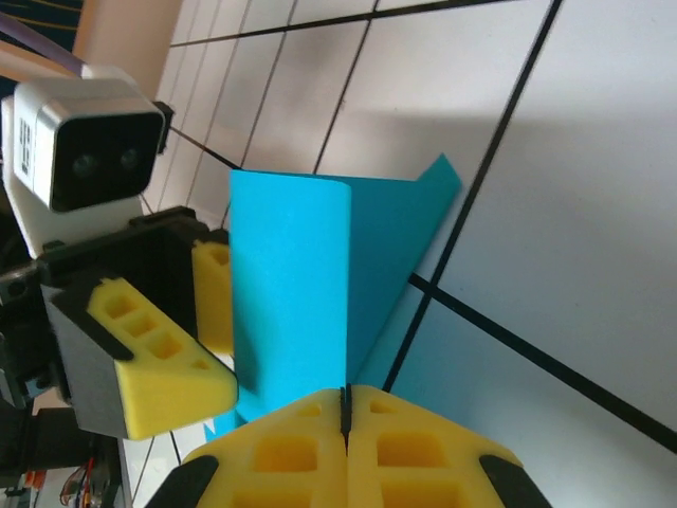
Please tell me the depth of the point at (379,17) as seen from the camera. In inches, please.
Approx. 7.7 in
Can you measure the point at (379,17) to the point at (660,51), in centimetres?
Approx. 12.9 cm
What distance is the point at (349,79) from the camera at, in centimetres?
Approx. 20.6 cm
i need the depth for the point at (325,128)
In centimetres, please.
Approx. 21.6 cm
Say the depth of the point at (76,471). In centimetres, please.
Approx. 44.4 cm
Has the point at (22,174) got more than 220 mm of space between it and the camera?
No
